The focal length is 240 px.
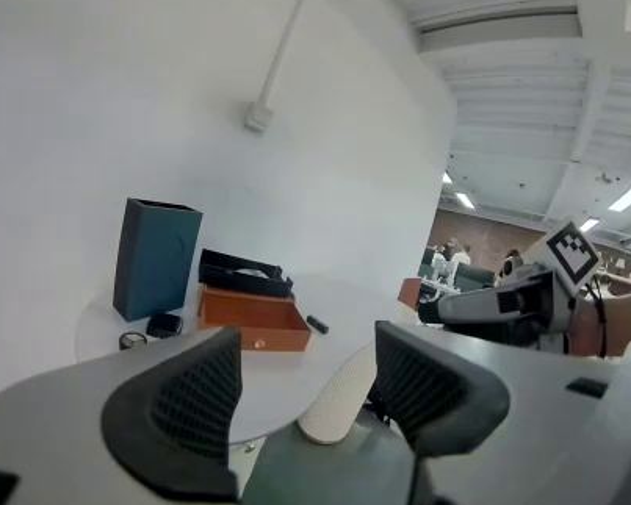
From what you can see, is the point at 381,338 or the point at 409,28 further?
the point at 409,28

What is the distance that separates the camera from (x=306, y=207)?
101.4cm

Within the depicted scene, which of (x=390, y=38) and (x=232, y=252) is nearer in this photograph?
(x=232, y=252)

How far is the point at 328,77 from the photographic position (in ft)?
2.79

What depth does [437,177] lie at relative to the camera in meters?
1.88

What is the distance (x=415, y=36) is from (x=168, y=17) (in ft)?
5.22

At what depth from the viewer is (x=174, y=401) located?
0.07 m

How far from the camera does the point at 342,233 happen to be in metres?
1.23

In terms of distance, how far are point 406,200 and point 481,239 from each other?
3929mm

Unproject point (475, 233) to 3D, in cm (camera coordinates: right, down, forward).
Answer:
(333.7, -29.2, 445.4)

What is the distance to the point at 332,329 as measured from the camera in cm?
68.3

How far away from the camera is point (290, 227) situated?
3.266 feet

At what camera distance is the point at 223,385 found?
105 millimetres

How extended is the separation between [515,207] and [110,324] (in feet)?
18.59

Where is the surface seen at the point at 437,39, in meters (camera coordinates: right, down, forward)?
(0.864, -1.400, 1.109)

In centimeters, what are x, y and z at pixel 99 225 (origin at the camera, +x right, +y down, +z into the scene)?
(-61.1, -5.1, 52.4)

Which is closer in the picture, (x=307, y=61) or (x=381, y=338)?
(x=381, y=338)

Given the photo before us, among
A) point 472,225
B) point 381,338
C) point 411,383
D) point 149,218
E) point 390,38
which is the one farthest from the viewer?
point 472,225

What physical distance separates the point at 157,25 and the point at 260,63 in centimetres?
36.8

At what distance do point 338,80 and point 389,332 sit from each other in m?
1.13

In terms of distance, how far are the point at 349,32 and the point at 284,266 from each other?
117.0 cm

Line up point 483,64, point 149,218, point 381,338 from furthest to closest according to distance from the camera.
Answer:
1. point 483,64
2. point 149,218
3. point 381,338

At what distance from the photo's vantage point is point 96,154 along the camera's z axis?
455mm
